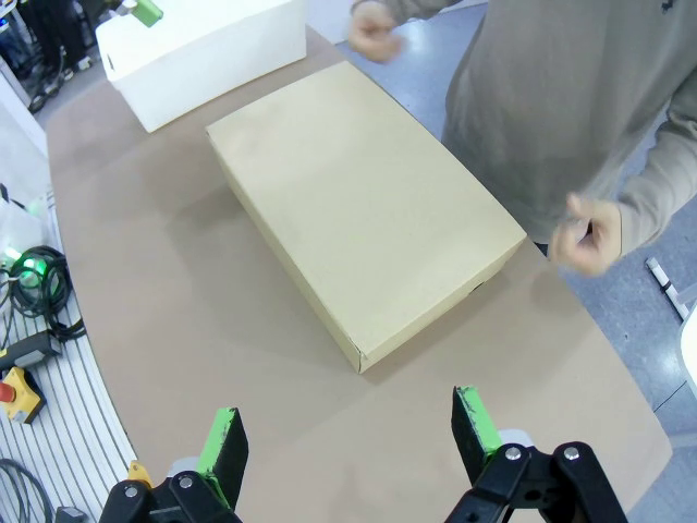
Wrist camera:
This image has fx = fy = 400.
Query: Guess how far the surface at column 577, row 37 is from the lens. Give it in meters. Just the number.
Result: 0.347
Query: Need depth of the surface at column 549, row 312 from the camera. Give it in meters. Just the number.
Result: 0.424
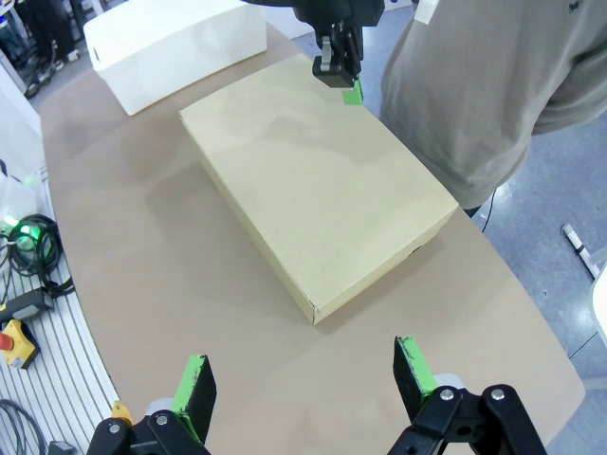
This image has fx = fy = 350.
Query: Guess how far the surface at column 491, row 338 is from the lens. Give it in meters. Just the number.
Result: 0.391
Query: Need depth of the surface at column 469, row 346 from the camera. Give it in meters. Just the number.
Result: 0.395
